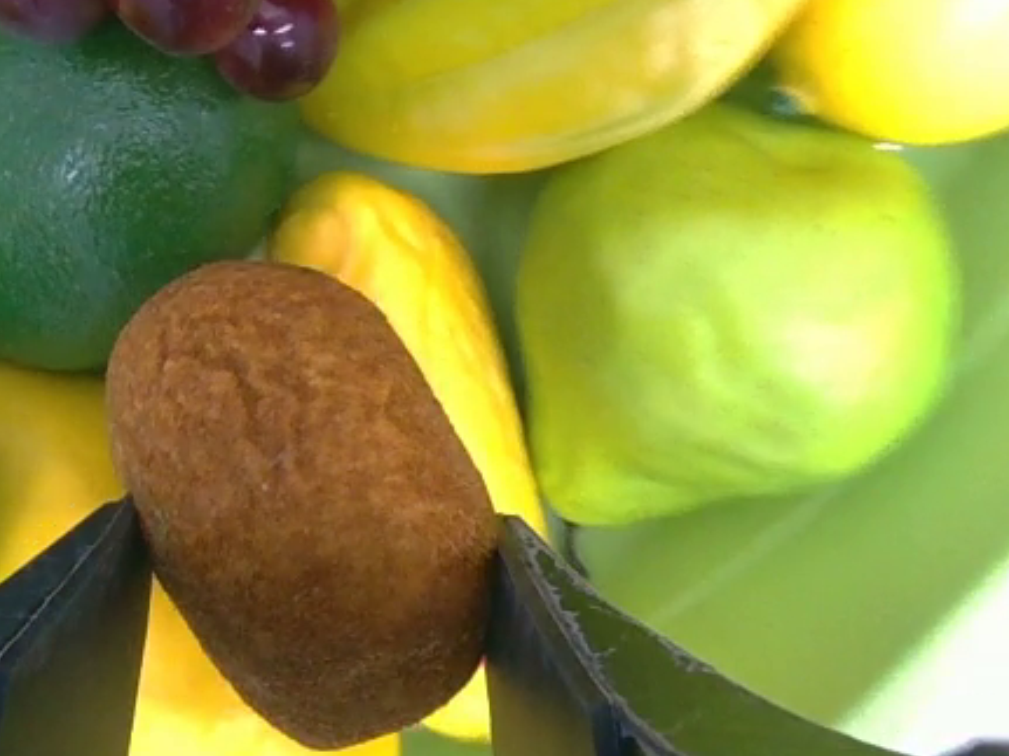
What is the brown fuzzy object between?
It is between the two dark jaws of the gripper.

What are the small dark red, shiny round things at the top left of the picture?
Grapes

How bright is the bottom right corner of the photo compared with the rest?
The bottom right corner is very bright and looks washed out to white.

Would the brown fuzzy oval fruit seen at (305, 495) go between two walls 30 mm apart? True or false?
False

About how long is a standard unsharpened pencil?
About 19 centimetres

